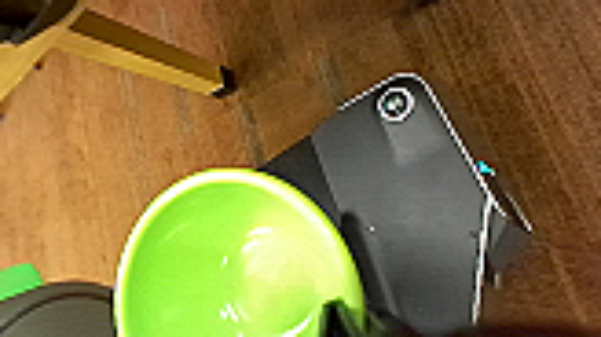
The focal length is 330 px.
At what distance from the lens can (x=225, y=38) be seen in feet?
3.787

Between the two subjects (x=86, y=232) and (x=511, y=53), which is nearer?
(x=511, y=53)

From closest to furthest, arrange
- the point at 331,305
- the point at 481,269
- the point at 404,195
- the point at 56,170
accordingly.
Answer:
the point at 331,305, the point at 481,269, the point at 404,195, the point at 56,170

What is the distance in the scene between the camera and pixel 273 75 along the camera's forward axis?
1038 mm

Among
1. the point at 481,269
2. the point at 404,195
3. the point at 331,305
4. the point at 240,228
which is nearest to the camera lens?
the point at 331,305

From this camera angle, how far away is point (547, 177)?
0.666 metres

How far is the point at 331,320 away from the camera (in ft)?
0.402

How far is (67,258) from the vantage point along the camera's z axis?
175.0cm

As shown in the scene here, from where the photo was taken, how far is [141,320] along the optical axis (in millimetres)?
152

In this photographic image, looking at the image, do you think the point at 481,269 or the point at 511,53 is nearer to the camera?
the point at 481,269

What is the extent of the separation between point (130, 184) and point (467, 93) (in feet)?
4.422

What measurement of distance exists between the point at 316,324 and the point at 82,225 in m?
1.883

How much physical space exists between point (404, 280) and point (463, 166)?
18.9 cm

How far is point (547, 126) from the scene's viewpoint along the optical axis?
0.667m

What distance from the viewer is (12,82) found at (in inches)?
20.71

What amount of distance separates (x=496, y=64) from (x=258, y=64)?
67.2 cm

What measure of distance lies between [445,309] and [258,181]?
1.395 ft

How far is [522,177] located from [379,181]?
14.24 inches

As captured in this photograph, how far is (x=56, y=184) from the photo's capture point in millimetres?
1812

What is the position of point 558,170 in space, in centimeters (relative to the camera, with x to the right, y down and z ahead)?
(51.3, 0.4, 65.7)

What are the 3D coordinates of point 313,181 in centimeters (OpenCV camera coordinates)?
(2.5, 2.5, 65.7)

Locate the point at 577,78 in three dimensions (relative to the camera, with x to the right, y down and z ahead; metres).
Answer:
(0.539, -0.176, 0.645)

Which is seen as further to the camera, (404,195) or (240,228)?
(404,195)
